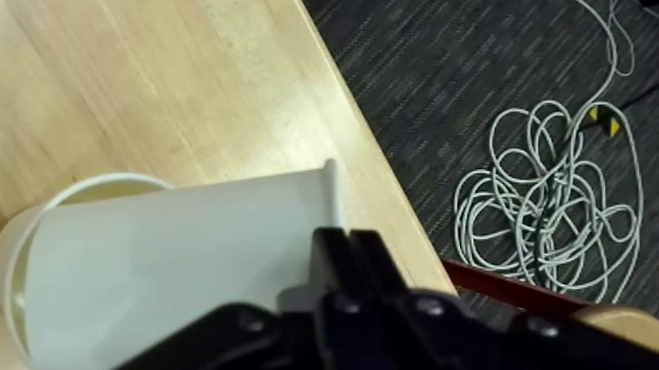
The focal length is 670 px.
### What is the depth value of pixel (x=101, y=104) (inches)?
11.7 inches

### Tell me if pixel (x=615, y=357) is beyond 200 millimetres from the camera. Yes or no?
No

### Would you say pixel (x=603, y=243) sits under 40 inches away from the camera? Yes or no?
No

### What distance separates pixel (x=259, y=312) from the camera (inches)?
4.7 inches

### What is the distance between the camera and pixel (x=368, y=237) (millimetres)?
165 millimetres

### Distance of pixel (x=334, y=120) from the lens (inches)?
14.0 inches

